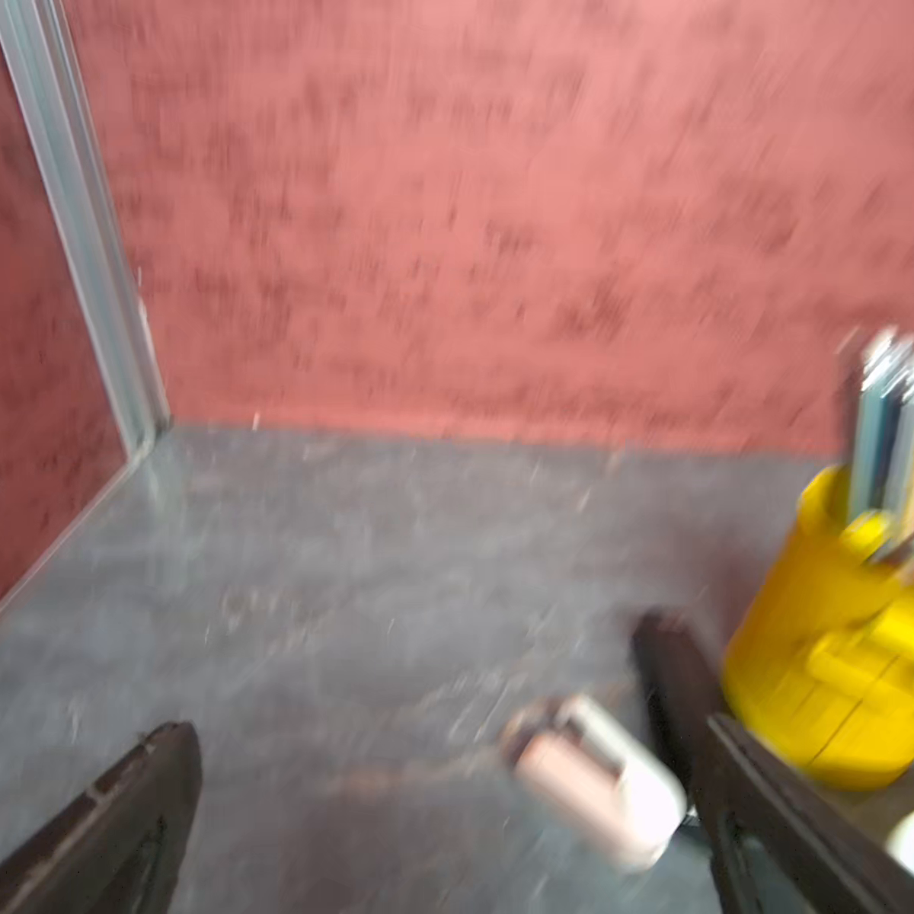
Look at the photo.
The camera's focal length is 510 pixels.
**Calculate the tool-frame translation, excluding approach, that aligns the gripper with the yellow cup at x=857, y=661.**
18 cm right, then 9 cm down

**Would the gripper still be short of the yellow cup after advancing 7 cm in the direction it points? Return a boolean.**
true

